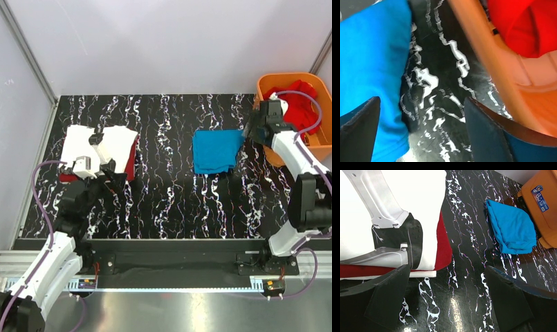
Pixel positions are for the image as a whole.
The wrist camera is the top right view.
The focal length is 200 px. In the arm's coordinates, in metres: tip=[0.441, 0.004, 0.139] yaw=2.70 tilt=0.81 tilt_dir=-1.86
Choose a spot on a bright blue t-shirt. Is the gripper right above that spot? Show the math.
Bright blue t-shirt: at (341, 84)
Going straight down, the gripper lands at: (436, 84)
Gap right in the picture ~ -0.124 m
Gap up in the picture ~ 0.002 m
Picture right, in the arm's axes = (cos(yaw), sin(yaw)) = (cos(2.70), sin(2.70)) = (-0.904, 0.427)
Picture up, in the arm's axes = (-sin(yaw), cos(yaw)) = (-0.427, -0.904)
Move = gap right * picture right + gap up * picture up = -0.124 * (-0.904, 0.427) + 0.002 * (-0.427, -0.904) = (0.111, -0.055) m
Target = tip + move = (0.441, 0.004) + (0.111, -0.055) = (0.552, -0.051) m
Distance to move = sqrt(0.111**2 + (-0.055)**2) = 0.124 m
Lined up (within 0.02 m)? 0.124 >= 0.02, so no
